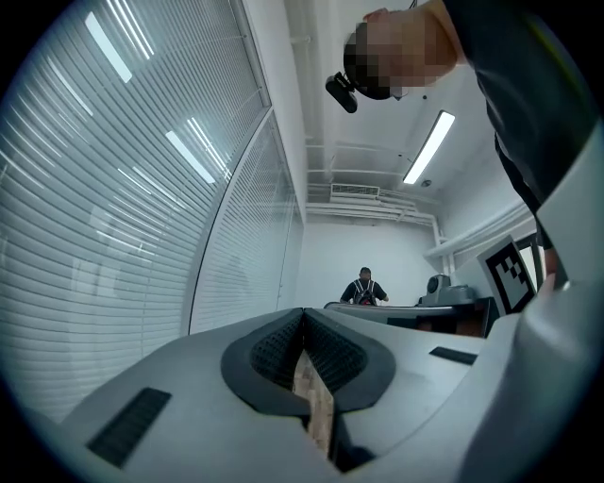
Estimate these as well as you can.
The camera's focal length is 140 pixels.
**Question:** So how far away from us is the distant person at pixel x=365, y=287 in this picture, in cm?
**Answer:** Its depth is about 165.6 centimetres.

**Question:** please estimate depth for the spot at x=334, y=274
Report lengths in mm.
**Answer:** 2443 millimetres or so.

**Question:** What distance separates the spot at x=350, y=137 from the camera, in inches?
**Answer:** Depth: 69.8 inches.

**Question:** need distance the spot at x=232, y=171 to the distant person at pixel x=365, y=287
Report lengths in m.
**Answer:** ~1.802 metres

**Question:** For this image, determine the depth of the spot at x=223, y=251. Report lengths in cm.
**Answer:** That's 54.5 centimetres.

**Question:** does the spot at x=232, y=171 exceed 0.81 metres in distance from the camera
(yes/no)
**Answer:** No.

